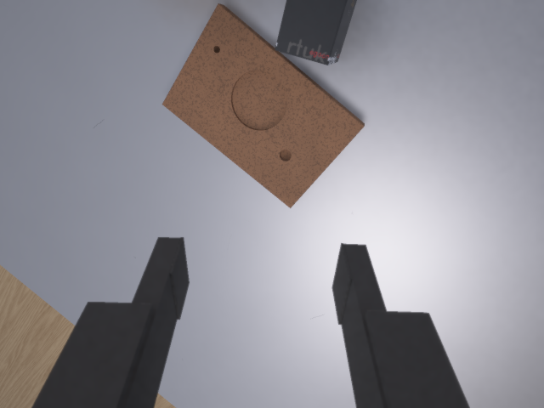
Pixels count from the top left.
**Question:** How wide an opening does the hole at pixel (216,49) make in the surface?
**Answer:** 0.5 cm

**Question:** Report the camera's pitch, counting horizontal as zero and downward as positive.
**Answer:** 63°

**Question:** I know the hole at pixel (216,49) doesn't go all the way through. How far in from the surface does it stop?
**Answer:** 0.6 cm

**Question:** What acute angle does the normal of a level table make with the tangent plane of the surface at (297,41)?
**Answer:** 90°

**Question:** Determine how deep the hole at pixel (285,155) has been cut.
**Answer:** 0.4 cm

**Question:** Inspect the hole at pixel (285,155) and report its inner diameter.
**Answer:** 0.9 cm

